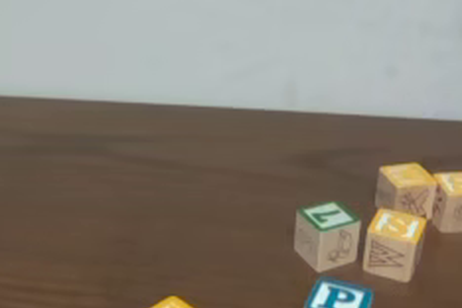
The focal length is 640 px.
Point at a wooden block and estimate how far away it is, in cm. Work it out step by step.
Location: (326, 230)
Edge pixels: (295, 235), (358, 235)
Apparent size = 358 - 295 = 63 px
Physical size ~ 3.9 cm
Depth = focal length * physical size / apparent size = 640 * 3.9 / 63 = 39.6 cm
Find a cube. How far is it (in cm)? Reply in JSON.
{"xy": [340, 301], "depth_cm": 33.1}
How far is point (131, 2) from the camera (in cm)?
59.8
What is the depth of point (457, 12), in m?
0.55
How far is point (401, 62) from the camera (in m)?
0.58
